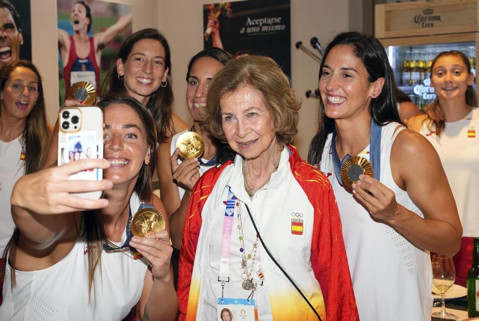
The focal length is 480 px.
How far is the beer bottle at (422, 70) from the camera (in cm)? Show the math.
Edges: (421, 60), (421, 83)
Physical span ≈ 29.4 cm
Span in the image = 83 − 60 = 23 px
Depth = focal length × physical span / span in the image = 480 × 29.4 / 23 = 613.6 cm
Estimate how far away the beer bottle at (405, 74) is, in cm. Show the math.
Edges: (406, 60), (405, 85)
Physical span ≈ 32.4 cm
Span in the image = √((406 − 405)² + (85 − 60)²) = 25 px
Depth = focal length × physical span / span in the image = 480 × 32.4 / 25 = 622.1 cm
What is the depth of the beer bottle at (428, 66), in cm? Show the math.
Edges: (432, 53), (425, 78)
Physical span ≈ 32.2 cm
Span in the image = √((432 − 425)² + (78 − 53)²) = 26 px
Depth = focal length × physical span / span in the image = 480 × 32.2 / 26 = 594.5 cm
